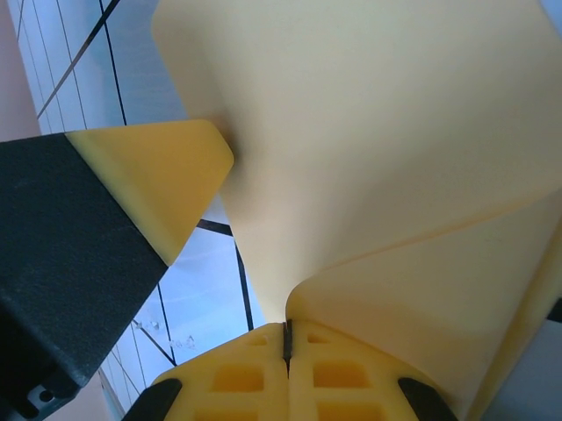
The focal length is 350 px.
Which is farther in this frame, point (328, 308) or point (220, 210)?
point (220, 210)

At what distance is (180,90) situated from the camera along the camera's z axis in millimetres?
126

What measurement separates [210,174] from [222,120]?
0.03 meters

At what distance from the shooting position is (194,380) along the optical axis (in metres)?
0.06

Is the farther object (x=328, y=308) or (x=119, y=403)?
(x=119, y=403)

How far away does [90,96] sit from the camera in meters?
0.23

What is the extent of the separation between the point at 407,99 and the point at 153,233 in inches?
2.35

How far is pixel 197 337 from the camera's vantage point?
0.568ft

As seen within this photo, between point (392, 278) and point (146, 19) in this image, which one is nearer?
point (392, 278)

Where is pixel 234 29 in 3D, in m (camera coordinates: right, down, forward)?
(-0.013, -0.051, 0.095)

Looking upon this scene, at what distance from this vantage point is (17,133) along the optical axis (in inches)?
19.61

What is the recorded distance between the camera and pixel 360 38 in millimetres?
65

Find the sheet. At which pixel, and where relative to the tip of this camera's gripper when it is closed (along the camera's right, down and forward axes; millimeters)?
[394,131], offset (19, -50, -29)

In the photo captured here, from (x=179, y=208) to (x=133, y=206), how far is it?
0.036ft

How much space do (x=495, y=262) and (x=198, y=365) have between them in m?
0.06

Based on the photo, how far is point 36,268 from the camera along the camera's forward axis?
0.07 meters

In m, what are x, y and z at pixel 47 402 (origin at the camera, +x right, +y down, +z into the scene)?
(-0.055, 0.044, 0.081)

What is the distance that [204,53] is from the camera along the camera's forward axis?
0.356ft
